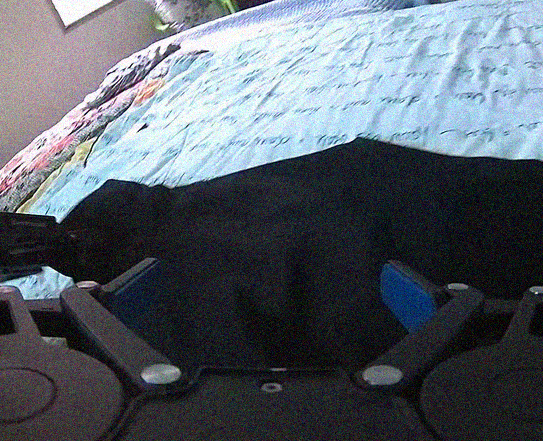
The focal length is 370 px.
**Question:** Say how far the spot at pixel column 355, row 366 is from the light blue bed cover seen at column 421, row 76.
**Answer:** 34.7cm

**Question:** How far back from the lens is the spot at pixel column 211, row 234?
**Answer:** 31.9cm

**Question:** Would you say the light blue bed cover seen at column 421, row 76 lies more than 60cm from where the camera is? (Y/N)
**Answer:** N

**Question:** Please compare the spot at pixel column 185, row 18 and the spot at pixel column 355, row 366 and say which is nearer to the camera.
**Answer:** the spot at pixel column 355, row 366

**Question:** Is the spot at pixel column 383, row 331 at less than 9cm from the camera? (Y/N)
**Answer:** N

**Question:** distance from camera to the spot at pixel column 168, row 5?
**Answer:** 218.6cm

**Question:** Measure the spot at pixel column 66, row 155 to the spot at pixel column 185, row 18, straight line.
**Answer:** 174.2cm

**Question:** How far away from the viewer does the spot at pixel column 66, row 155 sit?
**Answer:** 93.5cm

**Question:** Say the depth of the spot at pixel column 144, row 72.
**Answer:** 124.1cm

